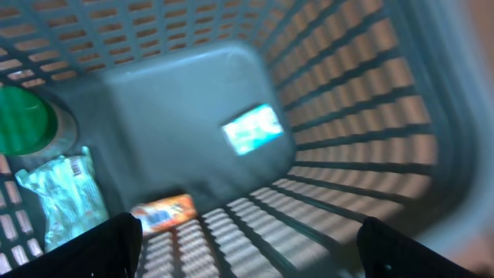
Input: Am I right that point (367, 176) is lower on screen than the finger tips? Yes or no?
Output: No.
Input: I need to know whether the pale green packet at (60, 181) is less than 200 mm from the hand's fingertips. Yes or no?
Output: No.
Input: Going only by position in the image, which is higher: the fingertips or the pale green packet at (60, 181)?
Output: The pale green packet at (60, 181).
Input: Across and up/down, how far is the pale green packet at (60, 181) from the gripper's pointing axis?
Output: Left by 223 mm, down by 102 mm.
